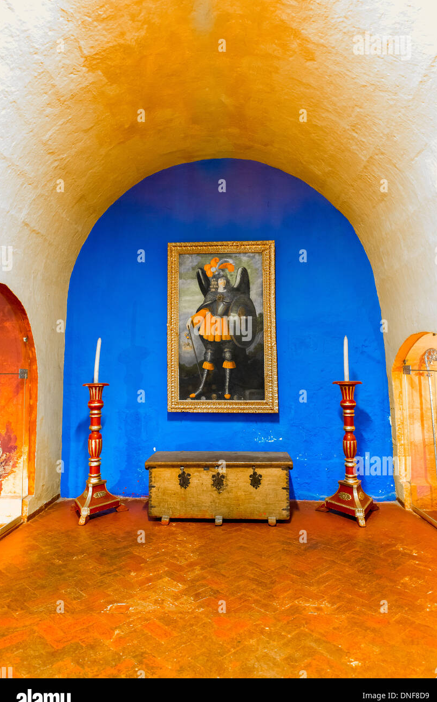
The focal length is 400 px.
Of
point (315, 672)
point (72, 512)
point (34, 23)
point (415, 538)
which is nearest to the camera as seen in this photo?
point (315, 672)

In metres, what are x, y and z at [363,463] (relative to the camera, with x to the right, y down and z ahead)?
(1.63, 1.26, 4.48)

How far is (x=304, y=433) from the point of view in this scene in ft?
15.0

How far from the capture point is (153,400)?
476 cm

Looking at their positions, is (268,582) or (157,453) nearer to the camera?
(268,582)

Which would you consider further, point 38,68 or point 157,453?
point 157,453

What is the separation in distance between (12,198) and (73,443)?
2.75 m

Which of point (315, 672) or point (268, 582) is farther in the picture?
point (268, 582)

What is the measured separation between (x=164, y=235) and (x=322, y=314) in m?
2.15

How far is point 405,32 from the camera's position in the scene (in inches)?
94.2

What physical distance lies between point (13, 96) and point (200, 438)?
3.56m

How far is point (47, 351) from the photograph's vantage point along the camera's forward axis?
14.6 feet

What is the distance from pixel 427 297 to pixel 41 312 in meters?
3.79

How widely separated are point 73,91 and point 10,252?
1402mm

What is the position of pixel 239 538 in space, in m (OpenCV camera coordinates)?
(0.18, 1.65, 3.51)

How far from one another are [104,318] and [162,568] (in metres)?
2.95

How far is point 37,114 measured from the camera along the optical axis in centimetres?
303

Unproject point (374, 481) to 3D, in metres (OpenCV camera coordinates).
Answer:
(1.74, 1.45, 4.45)

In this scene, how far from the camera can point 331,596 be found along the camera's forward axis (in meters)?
2.58

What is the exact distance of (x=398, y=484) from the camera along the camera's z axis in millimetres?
4355

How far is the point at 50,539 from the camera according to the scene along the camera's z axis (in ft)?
11.7

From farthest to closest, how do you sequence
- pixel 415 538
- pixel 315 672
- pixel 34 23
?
pixel 415 538 > pixel 34 23 > pixel 315 672

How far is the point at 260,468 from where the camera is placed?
3.89 m
